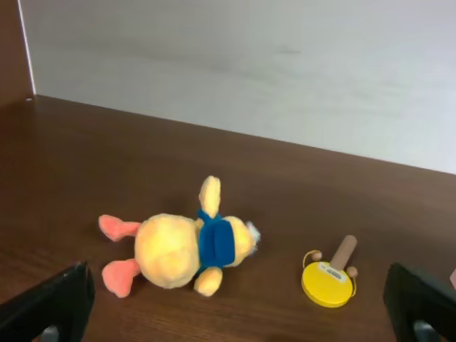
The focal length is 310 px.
From the camera's view, to catch the yellow plush toy seen at x=185, y=246 before it topples sideways into the yellow disc toy seen at x=328, y=285, put the support on its left or right side?
Answer:
Right
Sweeping across the image from its right edge, which of the yellow disc toy seen at x=328, y=285 or the yellow plush toy seen at x=185, y=246 would the gripper draw level with first?
Answer:
The yellow disc toy
